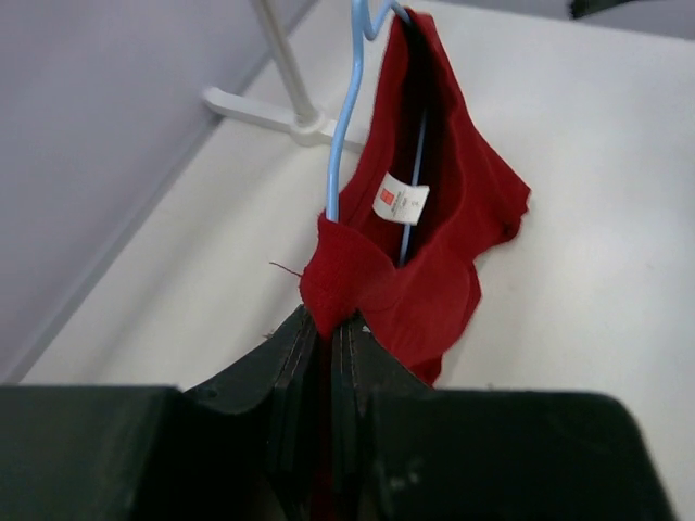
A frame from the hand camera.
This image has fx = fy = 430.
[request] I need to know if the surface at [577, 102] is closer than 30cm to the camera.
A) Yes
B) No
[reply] B
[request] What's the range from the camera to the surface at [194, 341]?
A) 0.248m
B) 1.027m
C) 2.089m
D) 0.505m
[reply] D
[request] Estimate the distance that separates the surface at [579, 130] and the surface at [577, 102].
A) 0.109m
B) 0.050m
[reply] B
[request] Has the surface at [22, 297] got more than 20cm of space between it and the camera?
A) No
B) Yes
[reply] B
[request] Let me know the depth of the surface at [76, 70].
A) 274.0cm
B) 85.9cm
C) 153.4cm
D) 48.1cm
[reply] D
